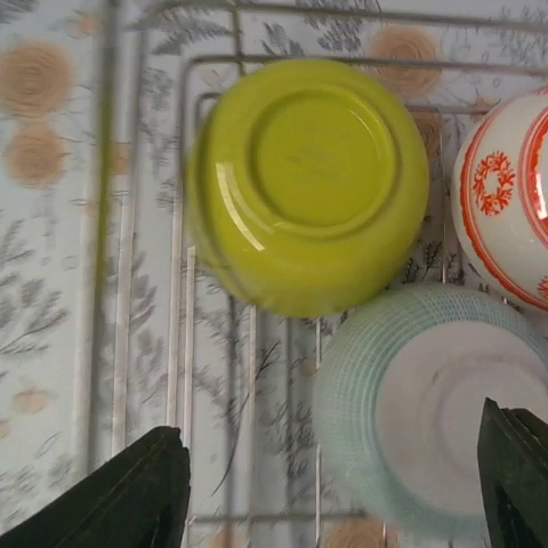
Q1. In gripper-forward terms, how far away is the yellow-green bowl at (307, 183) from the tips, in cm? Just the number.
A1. 10.7

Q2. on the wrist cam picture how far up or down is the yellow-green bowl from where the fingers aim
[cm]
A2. up: 2.6

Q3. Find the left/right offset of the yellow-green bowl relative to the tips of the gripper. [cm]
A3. left: 1.0

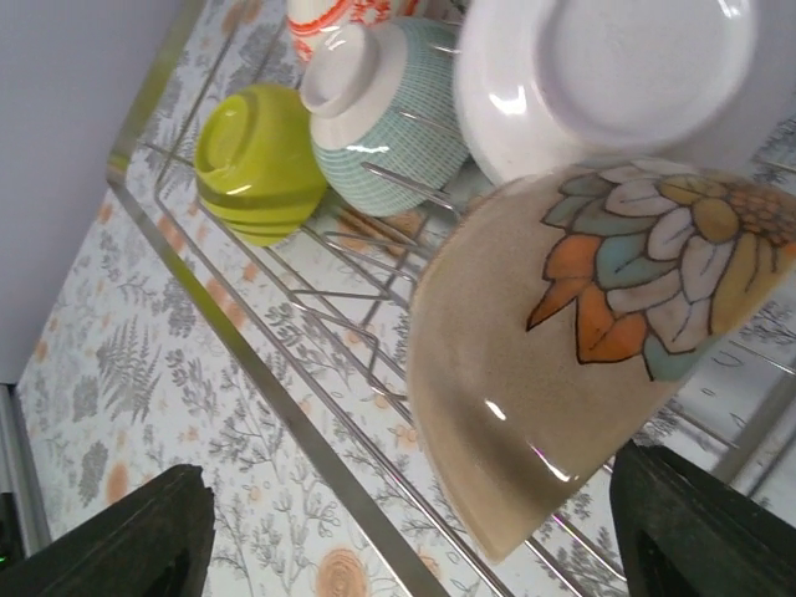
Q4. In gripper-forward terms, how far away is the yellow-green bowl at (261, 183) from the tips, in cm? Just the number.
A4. 25.0

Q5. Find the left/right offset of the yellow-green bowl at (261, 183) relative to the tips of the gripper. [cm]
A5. left: 9.1

